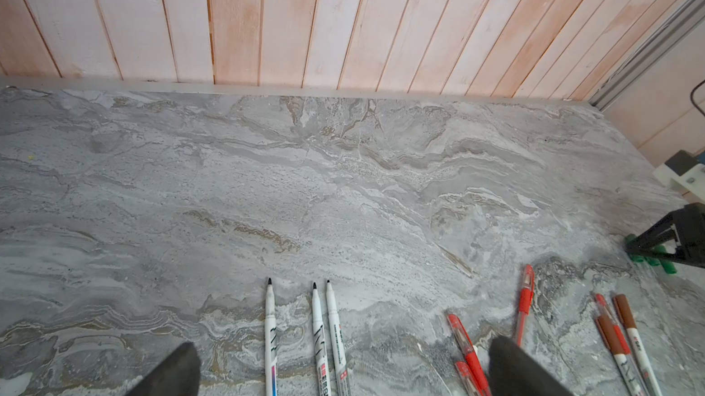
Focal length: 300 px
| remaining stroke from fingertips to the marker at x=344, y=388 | 94 mm. |
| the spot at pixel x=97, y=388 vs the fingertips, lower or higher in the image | Lower. |
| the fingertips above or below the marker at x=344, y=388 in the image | Above. |
